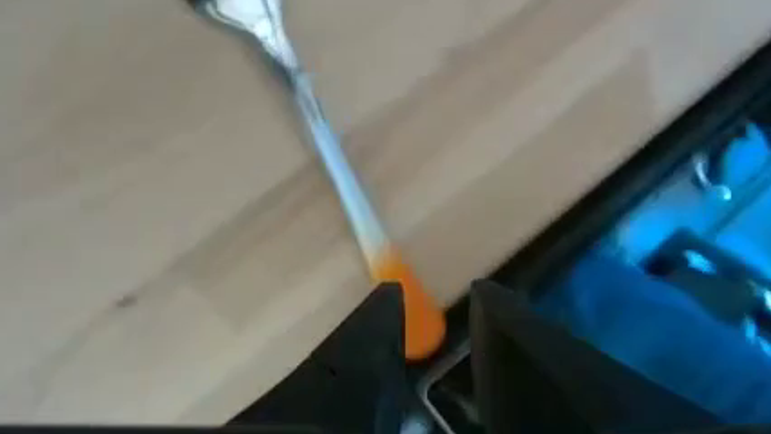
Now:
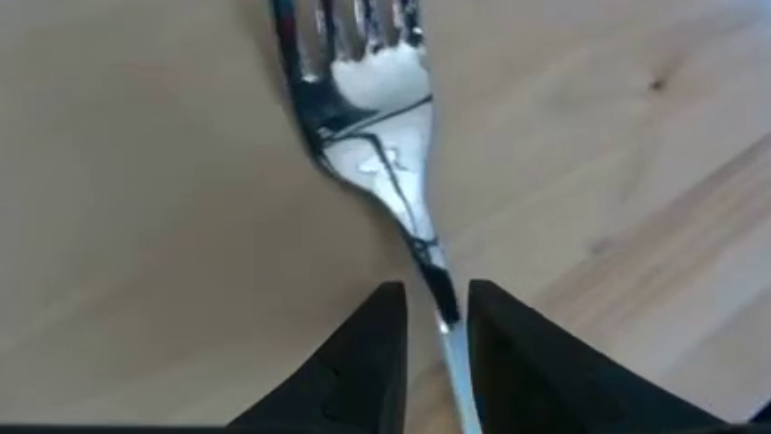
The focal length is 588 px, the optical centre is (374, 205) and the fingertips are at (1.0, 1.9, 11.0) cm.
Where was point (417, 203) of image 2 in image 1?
[281, 39]
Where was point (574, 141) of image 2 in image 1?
out of view
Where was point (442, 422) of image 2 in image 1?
[326, 202]
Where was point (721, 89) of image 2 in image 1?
out of view
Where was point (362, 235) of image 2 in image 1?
[239, 66]
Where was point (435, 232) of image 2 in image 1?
[298, 62]
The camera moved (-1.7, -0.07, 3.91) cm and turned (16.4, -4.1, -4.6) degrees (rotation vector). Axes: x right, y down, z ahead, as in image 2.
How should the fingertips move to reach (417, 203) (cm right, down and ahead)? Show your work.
Match in image 1: (281, 39)
Lens distortion: small
With the camera's turn undone = (281, 39) rotated by (-16.4, 4.1, 4.6) degrees = (333, 207)
Parallax in x = 333 - 417 = -84 px
Pixels from centre = 333 - 374 = -41 px
Depth = (focal length · move right - pixels from centre · move ahead) / parallax = (588 · (-1.7) - (-41) · 3.91) / (-84) = (-999.6 - (-160.31)) / (-84) = -839.29 / (-84) = 10.0 cm
Right of the camera = (x - centre x) · depth / focal length = (417 - 374) · 10.0 / 588 = 0.7 cm
Down from the camera = (y - centre y) · depth / focal length = (203 - 205) · 10.0 / 588 = 0.0 cm
From the fingertips = (right, down, depth) - fingertips = (0.7, 0.0, 10.0) - (1.0, 1.9, 11.0) = (-0.3, -1.9, -1.0) cm
Between the fingers? no
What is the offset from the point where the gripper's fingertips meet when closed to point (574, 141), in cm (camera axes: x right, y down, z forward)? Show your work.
Match in image 1: out of view, so can't triangulate
Estimated depth ≈ 12.7 cm
Right of the camera = (x - centre x) · depth / focal length = (574 - 374) · 12.7 / 588 = 4.3 cm
Down from the camera = (y - centre y) · depth / focal length = (141 - 205) · 12.7 / 588 = -1.4 cm
From the fingertips = (right, down, depth) - fingertips = (4.3, -1.4, 12.7) - (1.0, 1.9, 11.0) = (3.3, -3.3, 1.7) cm
Between the fingers? no
